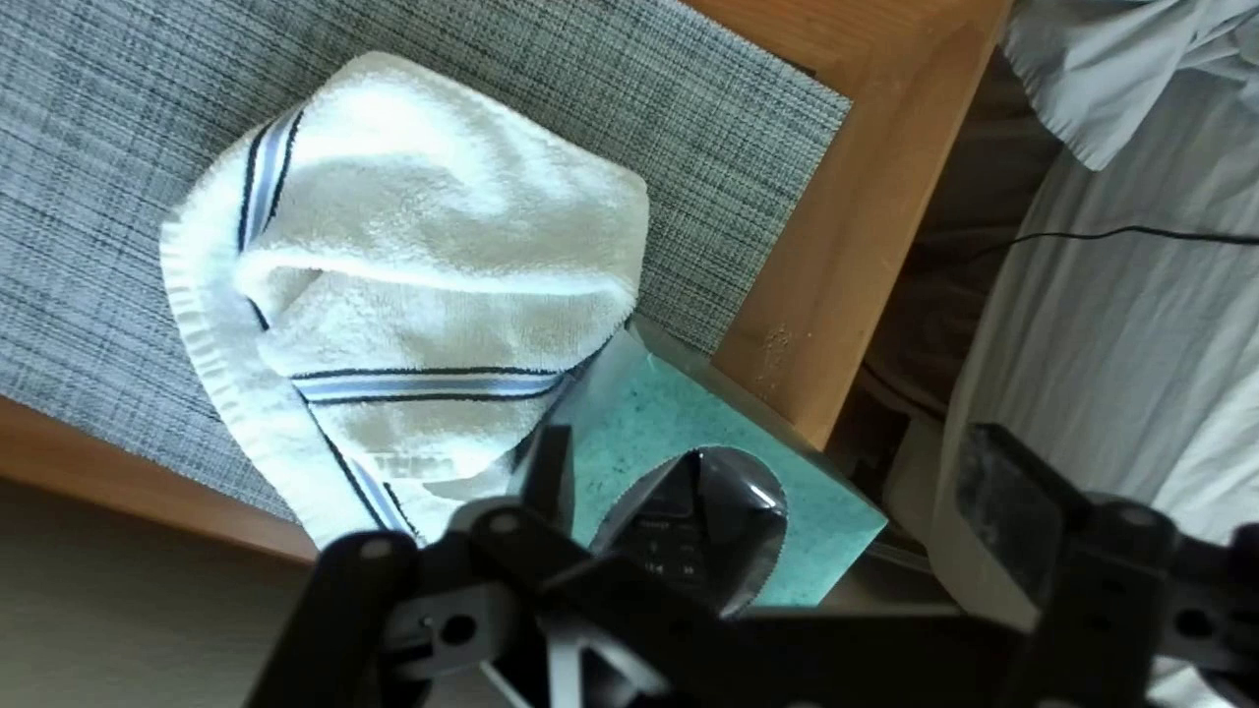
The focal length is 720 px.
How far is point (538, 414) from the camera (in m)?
0.356
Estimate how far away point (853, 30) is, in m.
0.363
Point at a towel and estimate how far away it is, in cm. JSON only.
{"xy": [404, 242], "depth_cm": 33.1}
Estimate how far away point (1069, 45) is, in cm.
55.5
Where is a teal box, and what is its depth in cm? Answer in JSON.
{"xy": [653, 406], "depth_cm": 25.6}
